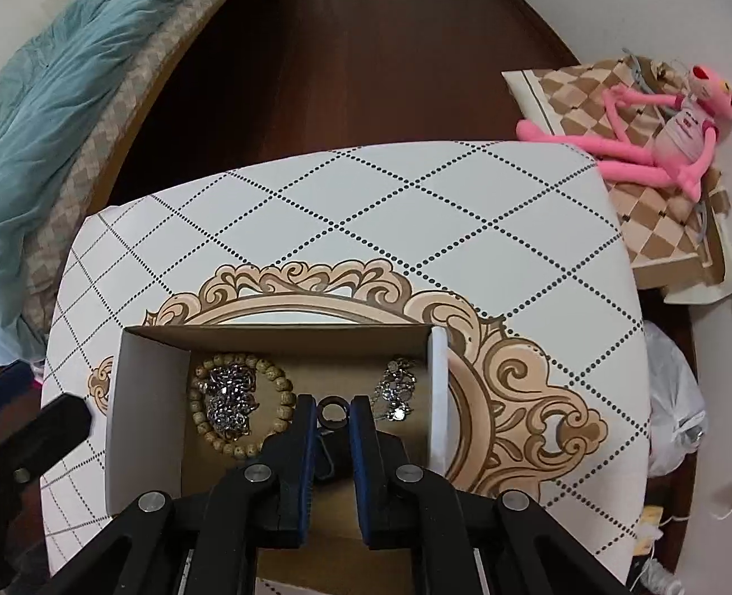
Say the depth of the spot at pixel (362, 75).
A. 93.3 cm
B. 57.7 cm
A.
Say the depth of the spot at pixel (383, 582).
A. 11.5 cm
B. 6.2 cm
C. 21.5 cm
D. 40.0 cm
A.
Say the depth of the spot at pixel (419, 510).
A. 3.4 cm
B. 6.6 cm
B.
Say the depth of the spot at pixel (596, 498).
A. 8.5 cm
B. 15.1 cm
B.
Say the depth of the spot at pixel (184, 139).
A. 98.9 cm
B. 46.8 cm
A.
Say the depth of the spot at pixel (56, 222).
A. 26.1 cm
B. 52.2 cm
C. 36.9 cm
C.
